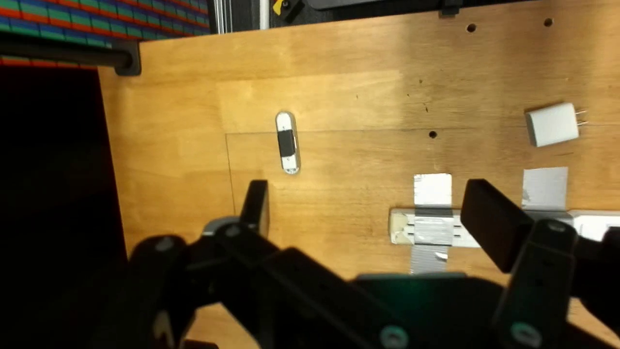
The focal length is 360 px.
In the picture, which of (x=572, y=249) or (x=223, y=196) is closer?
(x=572, y=249)

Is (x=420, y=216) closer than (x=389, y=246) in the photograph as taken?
Yes

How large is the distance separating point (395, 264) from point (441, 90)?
25.0 centimetres

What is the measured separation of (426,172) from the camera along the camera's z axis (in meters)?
0.48

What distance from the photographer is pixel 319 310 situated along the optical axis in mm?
76

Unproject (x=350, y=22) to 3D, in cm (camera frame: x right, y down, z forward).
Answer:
(5.2, -20.4, 47.1)

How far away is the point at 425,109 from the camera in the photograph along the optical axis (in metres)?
0.47

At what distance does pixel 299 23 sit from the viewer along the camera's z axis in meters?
1.13

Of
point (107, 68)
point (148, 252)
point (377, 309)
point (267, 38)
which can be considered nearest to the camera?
point (377, 309)

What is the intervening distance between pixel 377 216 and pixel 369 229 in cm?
2.3

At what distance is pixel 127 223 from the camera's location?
64.6 cm

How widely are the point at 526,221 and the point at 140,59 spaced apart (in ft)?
1.98

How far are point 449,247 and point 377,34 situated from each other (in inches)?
11.97

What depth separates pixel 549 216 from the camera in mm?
443

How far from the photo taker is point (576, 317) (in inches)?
18.25

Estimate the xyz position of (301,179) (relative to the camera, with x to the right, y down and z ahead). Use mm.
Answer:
(-16, 4, 534)

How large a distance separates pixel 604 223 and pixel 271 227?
43.3 centimetres

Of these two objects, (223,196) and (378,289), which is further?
(223,196)

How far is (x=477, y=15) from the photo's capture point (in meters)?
0.43

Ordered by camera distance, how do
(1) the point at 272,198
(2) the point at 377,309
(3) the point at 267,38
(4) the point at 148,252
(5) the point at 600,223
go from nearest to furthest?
(2) the point at 377,309 → (4) the point at 148,252 → (5) the point at 600,223 → (3) the point at 267,38 → (1) the point at 272,198

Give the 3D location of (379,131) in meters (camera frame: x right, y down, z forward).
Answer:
(0.094, -0.062, 0.488)

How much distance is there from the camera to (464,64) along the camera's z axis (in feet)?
1.45
